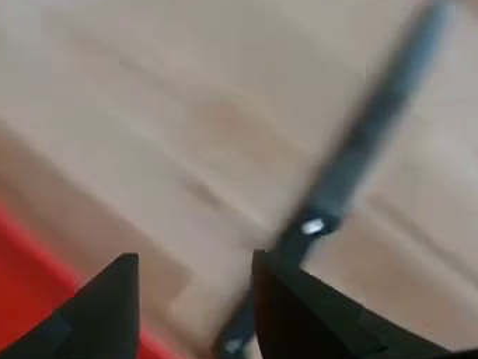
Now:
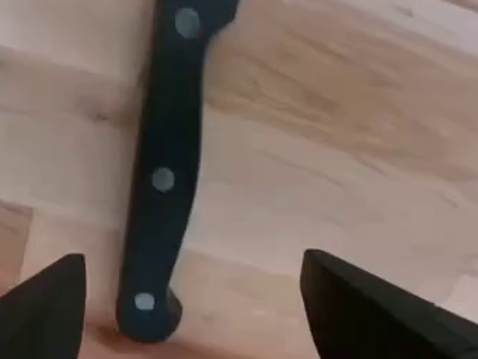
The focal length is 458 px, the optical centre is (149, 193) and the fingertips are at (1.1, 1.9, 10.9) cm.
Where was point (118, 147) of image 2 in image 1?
[250, 259]
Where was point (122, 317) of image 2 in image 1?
[217, 349]
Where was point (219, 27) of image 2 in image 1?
[327, 232]
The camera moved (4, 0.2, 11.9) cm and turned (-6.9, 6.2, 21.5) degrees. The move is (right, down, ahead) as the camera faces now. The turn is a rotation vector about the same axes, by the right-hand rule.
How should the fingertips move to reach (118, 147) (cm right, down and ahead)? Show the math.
In image 1: (250, 259)
Lens distortion: small
With the camera's turn undone = (250, 259) rotated by (6.9, -6.2, -21.5) degrees = (206, 172)
Shift in x = 206 - 118 = 88 px
Pixels from centre = 206 - 149 = 57 px
Depth = (focal length × move right - pixels from centre × move ahead) / shift = (458 × 4 - 57 × 11.9) / 88 = (1832 - 678.3) / 88 = 1153.7 / 88 = 13.1 cm
Right of the camera = (x - centre x) × depth / focal length = (118 - 149) × 13.1 / 458 = -0.9 cm
Down from the camera = (y - centre y) × depth / focal length = (147 - 193) × 13.1 / 458 = -1.3 cm
Offset = (right, down, depth) - fingertips = (-0.9, -1.3, 13.1) - (1.1, 1.9, 10.9) = (-2.0, -3.2, 2.2) cm
Between the fingers? no
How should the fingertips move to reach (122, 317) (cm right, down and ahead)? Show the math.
In image 1: (217, 349)
Lens distortion: small
With the camera's turn undone = (217, 349) rotated by (6.9, -6.2, -21.5) degrees = (207, 264)
Shift in x = 207 - 122 = 85 px
Pixels from centre = 207 - 149 = 58 px
Depth = (focal length × move right - pixels from centre × move ahead) / shift = (458 × 4 - 58 × 11.9) / 85 = (1832 - 690.2) / 85 = 1141.8 / 85 = 13.4 cm
Right of the camera = (x - centre x) × depth / focal length = (122 - 149) × 13.4 / 458 = -0.8 cm
Down from the camera = (y - centre y) × depth / focal length = (317 - 193) × 13.4 / 458 = 3.6 cm
Offset = (right, down, depth) - fingertips = (-0.8, 3.6, 13.4) - (1.1, 1.9, 10.9) = (-1.9, 1.7, 2.5) cm
Between the fingers? no
